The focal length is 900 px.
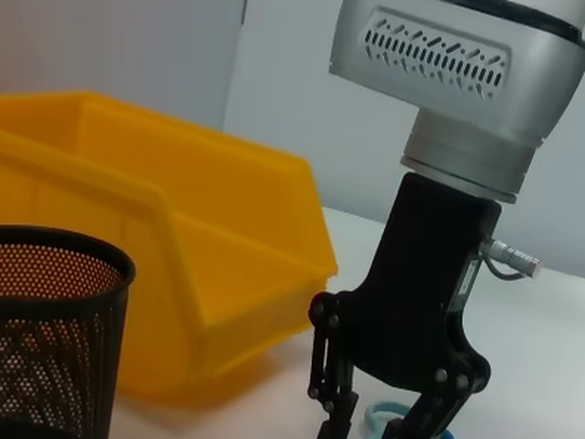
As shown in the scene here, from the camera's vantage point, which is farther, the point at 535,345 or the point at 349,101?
the point at 349,101

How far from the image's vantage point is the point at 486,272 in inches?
31.53

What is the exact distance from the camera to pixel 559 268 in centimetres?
87.7

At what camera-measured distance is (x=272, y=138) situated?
3.089 ft

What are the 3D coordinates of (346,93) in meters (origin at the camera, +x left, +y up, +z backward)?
(-0.055, 0.128, -0.908)

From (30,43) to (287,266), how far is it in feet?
0.78

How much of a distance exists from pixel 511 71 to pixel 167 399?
263 millimetres

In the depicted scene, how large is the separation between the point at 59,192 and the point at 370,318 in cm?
18.2

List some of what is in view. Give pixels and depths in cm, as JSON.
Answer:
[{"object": "bin", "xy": [127, 237], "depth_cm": 45.7}, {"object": "pen holder", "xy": [12, 383], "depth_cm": 34.4}]

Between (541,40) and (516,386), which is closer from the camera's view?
(541,40)

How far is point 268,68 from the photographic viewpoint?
92.8 cm

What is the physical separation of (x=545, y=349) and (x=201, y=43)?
1.406ft

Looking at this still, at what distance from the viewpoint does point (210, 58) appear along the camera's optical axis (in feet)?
2.90

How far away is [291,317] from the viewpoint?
52.5 cm

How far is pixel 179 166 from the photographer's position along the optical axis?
59.2 centimetres

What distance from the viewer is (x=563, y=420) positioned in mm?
551

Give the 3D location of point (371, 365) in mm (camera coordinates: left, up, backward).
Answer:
(-36, -66, -406)
